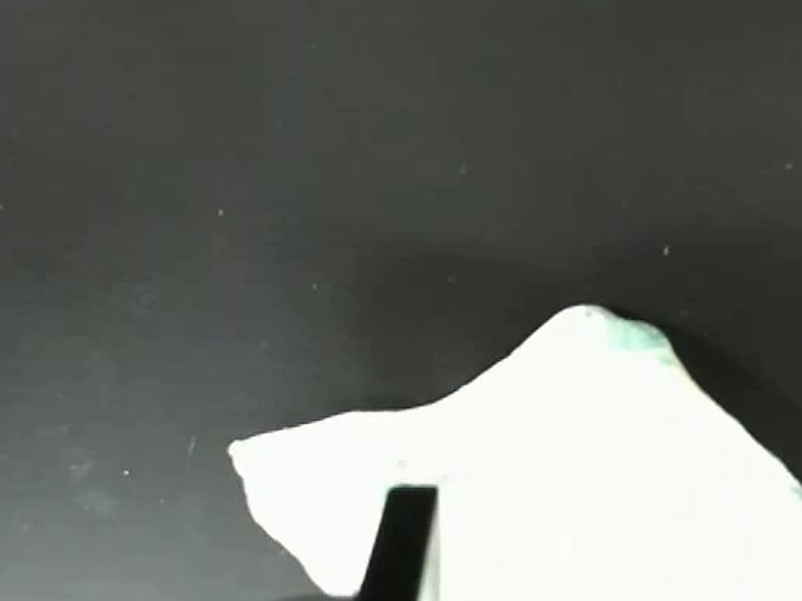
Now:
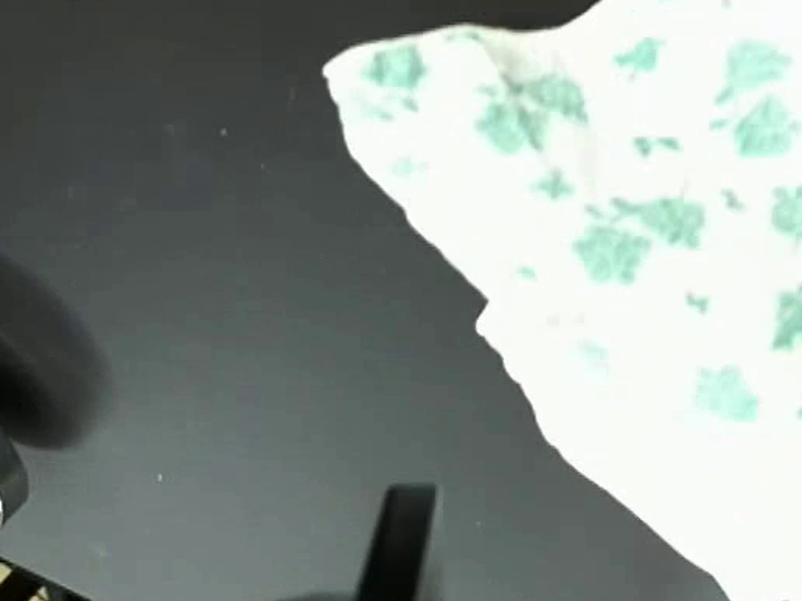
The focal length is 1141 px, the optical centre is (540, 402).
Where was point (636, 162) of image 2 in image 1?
[501, 513]
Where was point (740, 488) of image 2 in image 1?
out of view
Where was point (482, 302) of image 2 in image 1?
out of view
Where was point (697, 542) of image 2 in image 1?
out of view
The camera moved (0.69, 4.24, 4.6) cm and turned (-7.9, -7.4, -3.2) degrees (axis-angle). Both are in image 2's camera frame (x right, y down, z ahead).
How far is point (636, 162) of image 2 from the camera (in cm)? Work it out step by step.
Match in image 1: (501, 513)
Lens distortion: small
With the camera's turn undone = (501, 513) rotated by (7.9, 7.4, 3.2) degrees = (647, 357)
Parallax in y = 357 − 162 = 195 px
Pixels from centre = 357 − 402 = -45 px
Depth = (focal length × move down − pixels from centre × move ahead) ÷ parallax = (1141 × 4.24 − (-45) × 4.6) ÷ 195 = (4837.84 − (-207)) ÷ 195 = 5044.84 ÷ 195 = 25.9 cm
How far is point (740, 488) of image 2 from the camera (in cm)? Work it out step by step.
Match in image 1: out of view, so can't triangulate
Estimated depth ≈ 31.6 cm
